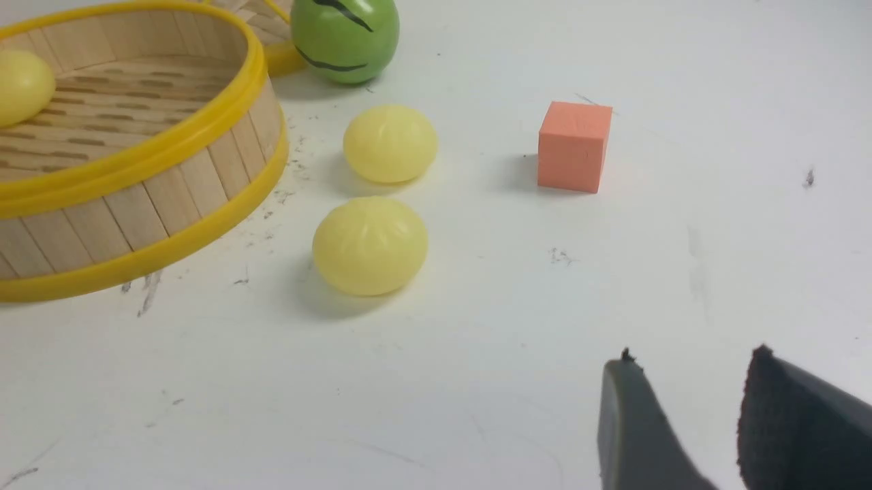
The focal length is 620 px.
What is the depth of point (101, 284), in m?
0.314
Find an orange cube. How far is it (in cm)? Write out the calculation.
Location: (573, 145)
Edges: (567, 189), (578, 102)
Apparent span = √((578 − 567)² + (189 − 102)²) = 88 px
Physical span ≈ 4.8 cm
Depth = focal length × physical span / apparent span = 620 × 4.8 / 88 = 33.8 cm
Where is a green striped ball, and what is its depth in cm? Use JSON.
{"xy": [344, 37], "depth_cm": 40.4}
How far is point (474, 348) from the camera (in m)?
0.277
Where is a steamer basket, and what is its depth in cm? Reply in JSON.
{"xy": [170, 198], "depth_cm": 30.9}
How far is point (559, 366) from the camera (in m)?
0.269
